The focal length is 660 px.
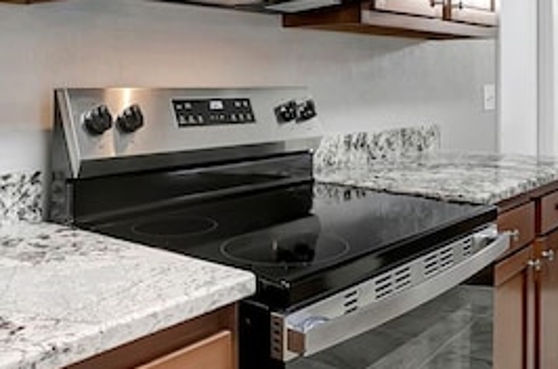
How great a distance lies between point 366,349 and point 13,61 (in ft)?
3.01

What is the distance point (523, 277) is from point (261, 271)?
1.09 meters

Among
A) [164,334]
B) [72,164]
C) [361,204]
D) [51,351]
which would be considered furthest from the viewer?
[361,204]

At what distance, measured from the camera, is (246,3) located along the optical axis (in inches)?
68.3

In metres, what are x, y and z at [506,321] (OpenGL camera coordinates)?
(0.65, -0.39, -1.86)

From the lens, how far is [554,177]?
6.80 feet

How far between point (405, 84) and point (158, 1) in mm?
1207

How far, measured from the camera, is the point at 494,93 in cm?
314

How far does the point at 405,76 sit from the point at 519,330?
42.2 inches

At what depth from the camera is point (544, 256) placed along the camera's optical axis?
80.2 inches

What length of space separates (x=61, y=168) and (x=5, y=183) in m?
0.11

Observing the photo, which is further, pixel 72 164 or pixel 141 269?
pixel 72 164

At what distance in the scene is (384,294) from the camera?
128 centimetres

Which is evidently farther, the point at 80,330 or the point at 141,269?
the point at 141,269

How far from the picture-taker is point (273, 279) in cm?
111

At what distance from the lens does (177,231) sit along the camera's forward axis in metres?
1.45

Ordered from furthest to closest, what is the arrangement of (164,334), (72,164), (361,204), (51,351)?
(361,204) > (72,164) > (164,334) > (51,351)

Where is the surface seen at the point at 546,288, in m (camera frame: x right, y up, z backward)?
(0.86, -0.33, -2.07)

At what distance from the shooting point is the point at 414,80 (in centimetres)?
260

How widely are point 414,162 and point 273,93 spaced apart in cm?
75

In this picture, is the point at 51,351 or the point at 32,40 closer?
the point at 51,351

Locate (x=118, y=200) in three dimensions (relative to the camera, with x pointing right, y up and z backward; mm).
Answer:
(-341, -28, -1525)

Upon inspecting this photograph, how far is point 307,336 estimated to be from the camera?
1.09m
